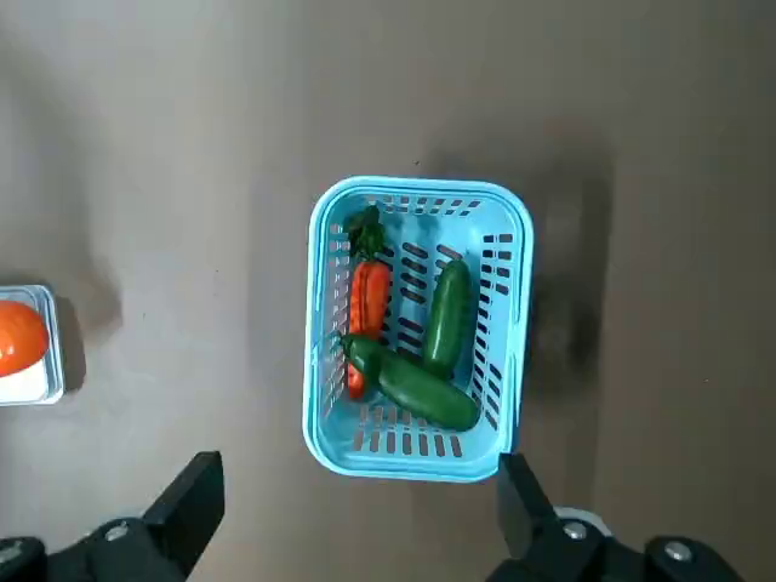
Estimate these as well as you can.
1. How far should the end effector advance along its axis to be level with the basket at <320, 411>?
Roughly 28 centimeters.
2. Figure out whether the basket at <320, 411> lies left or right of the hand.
Left.
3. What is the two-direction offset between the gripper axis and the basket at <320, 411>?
Left 6 centimeters and down 9 centimeters.
